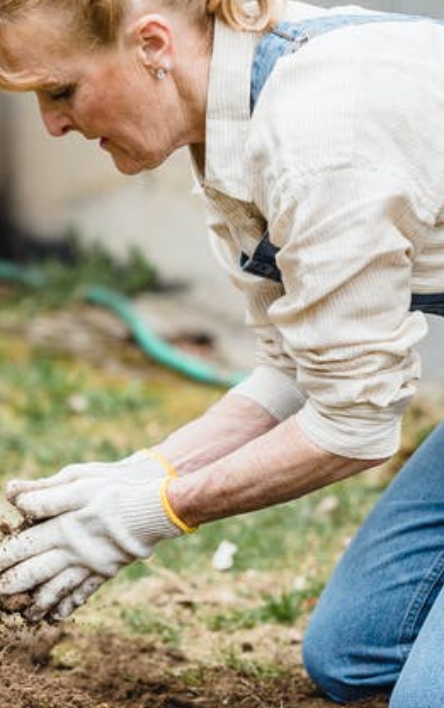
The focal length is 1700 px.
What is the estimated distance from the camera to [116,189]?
252 inches

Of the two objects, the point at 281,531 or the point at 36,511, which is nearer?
the point at 36,511

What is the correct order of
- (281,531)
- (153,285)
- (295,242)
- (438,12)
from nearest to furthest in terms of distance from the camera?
1. (295,242)
2. (281,531)
3. (438,12)
4. (153,285)

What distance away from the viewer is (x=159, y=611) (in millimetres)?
3665

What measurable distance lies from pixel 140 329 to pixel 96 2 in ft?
10.9

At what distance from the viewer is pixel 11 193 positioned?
691 cm

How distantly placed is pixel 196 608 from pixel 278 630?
0.64ft

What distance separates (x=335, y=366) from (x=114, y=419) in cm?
253

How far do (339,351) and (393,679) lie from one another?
85 cm

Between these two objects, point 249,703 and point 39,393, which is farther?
point 39,393

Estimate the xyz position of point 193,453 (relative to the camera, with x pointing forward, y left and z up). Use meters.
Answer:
(3.04, 0.05, -0.18)

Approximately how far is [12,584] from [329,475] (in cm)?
59

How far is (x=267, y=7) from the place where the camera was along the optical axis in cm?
273

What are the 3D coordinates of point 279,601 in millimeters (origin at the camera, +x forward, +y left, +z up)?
(3695, -125, -536)

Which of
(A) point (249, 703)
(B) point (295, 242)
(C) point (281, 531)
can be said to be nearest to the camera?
(B) point (295, 242)

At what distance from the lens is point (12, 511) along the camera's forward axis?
4071 millimetres

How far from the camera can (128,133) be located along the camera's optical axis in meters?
2.75

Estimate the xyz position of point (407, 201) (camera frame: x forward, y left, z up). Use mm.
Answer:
(2598, -283, 232)

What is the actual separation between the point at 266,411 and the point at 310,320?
1.72 feet

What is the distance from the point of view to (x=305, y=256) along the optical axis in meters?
2.57

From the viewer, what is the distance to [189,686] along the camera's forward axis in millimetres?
3226

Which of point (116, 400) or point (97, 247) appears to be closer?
point (116, 400)

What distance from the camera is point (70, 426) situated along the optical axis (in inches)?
197
